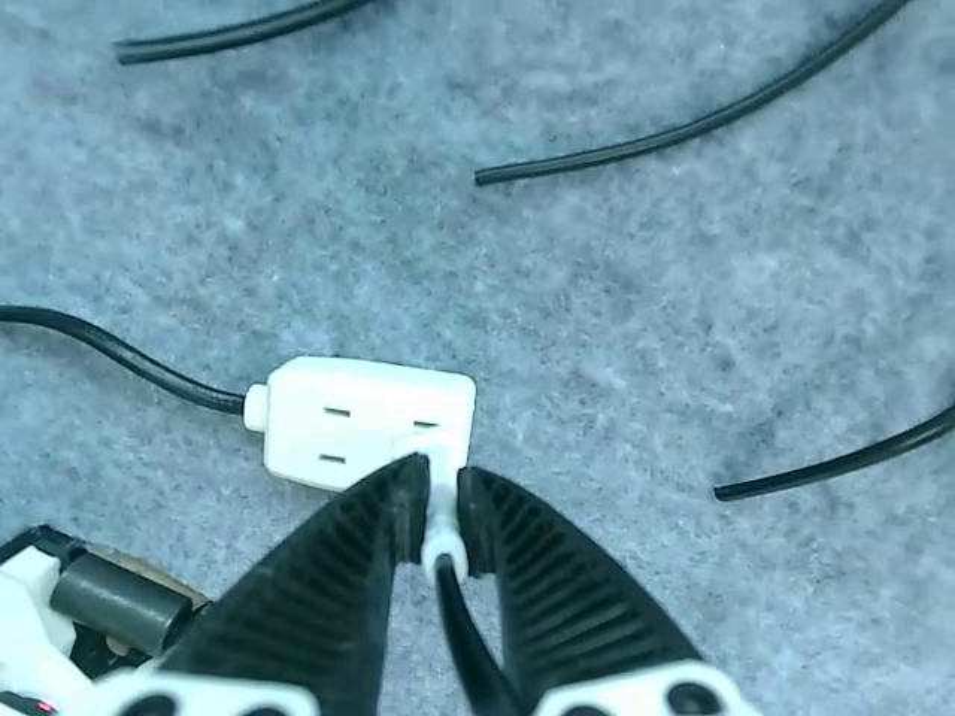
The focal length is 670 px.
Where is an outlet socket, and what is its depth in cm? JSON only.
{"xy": [366, 422], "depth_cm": 15.7}
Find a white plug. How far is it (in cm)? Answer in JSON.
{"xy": [442, 542], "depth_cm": 11.5}
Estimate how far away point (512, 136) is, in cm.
15.6
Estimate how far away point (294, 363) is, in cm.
16.5
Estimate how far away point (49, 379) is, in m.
0.18
